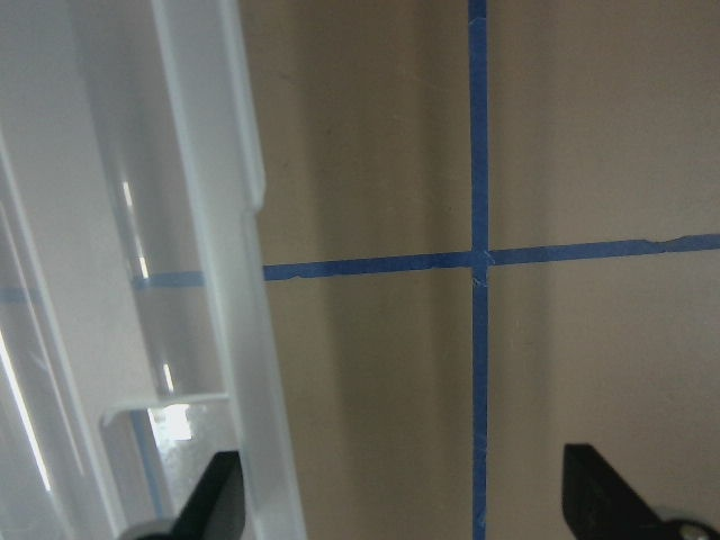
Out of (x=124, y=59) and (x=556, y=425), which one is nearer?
(x=124, y=59)

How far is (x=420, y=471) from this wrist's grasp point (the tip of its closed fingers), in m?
0.232

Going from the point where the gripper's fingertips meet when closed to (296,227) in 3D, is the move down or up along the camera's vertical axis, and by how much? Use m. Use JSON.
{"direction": "up", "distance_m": 0.083}

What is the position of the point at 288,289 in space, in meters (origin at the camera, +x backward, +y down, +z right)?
(-0.331, 0.012, -0.047)

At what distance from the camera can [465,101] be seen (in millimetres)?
296

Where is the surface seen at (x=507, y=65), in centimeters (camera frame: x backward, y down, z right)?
(-29.0, -11.3, 8.1)

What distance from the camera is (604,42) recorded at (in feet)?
0.940

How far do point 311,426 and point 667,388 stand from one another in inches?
9.59

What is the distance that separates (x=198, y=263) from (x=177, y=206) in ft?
0.122

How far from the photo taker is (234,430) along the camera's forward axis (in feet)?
1.190

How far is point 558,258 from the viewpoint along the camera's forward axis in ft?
1.064

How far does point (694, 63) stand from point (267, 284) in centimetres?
27.8

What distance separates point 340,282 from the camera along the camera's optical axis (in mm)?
330

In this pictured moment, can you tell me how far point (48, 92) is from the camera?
0.294 m

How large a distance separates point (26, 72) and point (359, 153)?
0.629 feet

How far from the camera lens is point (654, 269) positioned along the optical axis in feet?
1.072

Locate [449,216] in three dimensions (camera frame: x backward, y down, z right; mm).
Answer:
(-316, -32, 53)

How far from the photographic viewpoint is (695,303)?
0.334 m

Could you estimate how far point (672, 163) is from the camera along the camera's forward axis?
12.07 inches

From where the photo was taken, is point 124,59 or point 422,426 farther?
point 422,426

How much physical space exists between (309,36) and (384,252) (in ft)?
0.426

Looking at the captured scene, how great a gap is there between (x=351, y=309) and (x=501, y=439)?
14.2 cm

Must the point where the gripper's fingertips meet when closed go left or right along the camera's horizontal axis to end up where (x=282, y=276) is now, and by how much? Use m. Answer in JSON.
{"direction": "left", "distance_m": 0.062}

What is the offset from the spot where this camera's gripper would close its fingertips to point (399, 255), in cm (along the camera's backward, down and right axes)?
(-16.4, -6.6, 1.2)
